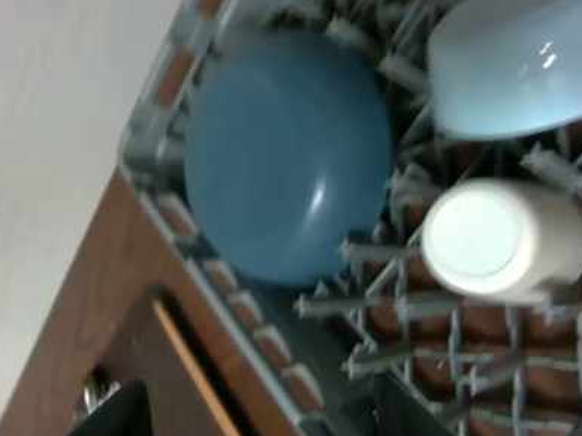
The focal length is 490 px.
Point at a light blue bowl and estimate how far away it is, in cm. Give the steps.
Position in the image: (289, 125)
Opposite edges: (288, 33), (288, 283)
Apparent size = 283 - 33 = 250 px
Real size ≈ 17.8 cm
Depth = focal length · real size / apparent size = 490 · 17.8 / 250 = 34.9 cm
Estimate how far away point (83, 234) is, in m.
0.739
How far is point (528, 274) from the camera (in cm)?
23.2
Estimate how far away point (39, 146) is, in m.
0.603
